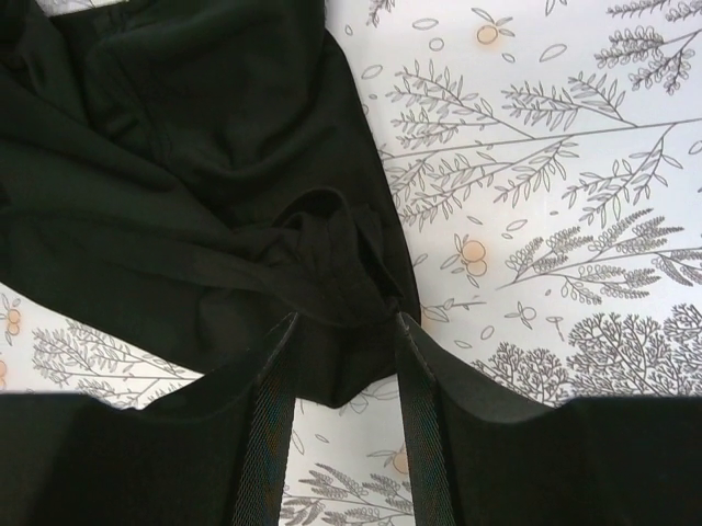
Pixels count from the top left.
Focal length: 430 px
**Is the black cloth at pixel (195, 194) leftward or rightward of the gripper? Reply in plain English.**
From the hand's current position, the black cloth at pixel (195, 194) is to the left.

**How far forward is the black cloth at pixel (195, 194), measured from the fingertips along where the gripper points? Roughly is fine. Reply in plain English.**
To be level with the black cloth at pixel (195, 194), the gripper must still advance 85 mm.

